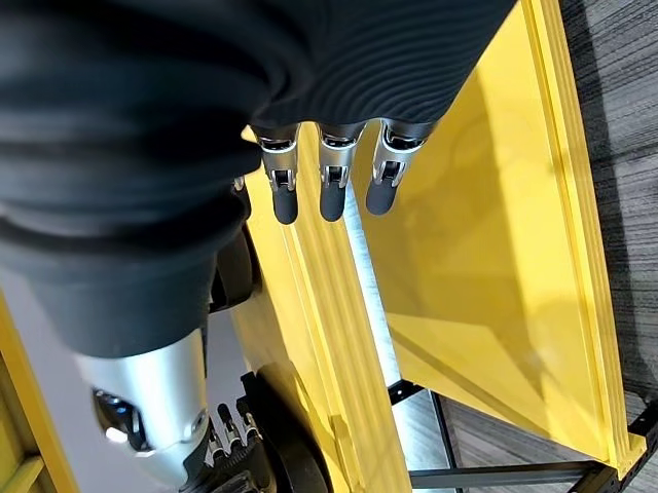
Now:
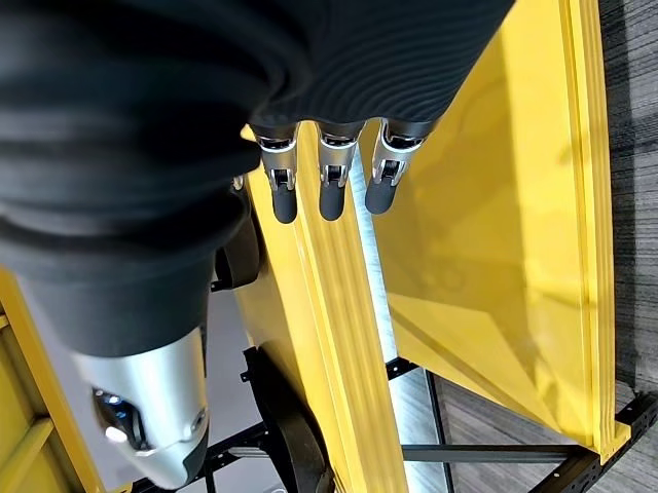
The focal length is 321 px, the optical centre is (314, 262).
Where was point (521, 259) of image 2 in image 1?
[516, 271]
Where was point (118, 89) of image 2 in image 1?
on the gripper
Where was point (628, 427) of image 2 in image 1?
[643, 439]
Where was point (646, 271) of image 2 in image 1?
[641, 277]
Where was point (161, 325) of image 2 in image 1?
on the gripper
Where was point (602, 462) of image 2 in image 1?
[621, 477]
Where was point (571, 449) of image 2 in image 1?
[586, 465]
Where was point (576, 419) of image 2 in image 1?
[588, 433]
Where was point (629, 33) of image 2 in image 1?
[597, 53]
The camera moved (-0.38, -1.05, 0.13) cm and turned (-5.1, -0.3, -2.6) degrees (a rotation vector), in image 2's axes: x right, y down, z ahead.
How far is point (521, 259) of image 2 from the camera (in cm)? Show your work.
Match in image 1: (516, 271)
Lens distortion: small
Without the rotation = (516, 271) rotated by (5.1, 0.3, 2.6) degrees = (518, 252)
Disparity in y = 252 − 259 = -7 px, too small to triangulate
Depth by eye ≈ 43.9 cm
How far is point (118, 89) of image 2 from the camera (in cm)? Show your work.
Match in image 1: it moves with the camera, so can't triangulate
Depth by eye ≈ 4.1 cm
